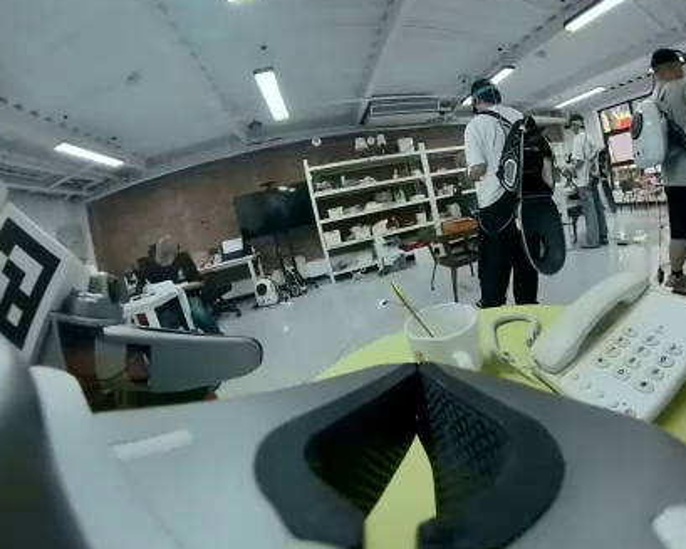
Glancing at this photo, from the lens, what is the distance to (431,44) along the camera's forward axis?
2051 mm

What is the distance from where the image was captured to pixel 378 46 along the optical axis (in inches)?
80.31

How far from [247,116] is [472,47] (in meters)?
3.288

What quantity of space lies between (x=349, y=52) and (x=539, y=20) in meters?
2.172

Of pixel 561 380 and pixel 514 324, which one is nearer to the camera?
pixel 561 380

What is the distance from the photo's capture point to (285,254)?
4.154m

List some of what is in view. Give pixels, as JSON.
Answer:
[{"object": "cup", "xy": [445, 331]}]

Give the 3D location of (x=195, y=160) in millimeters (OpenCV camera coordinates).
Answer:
(-2637, -1836, 4065)

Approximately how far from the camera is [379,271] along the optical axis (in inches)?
146.46

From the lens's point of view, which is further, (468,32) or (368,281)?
(368,281)

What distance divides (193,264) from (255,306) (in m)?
1.465

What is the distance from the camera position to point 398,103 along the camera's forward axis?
3299mm

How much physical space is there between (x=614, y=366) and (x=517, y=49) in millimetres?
3776

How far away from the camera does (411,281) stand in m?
2.995

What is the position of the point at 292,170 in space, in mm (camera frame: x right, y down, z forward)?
(-892, -1688, 4098)

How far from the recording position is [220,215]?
4.236 m

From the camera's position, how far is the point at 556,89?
2.551 m
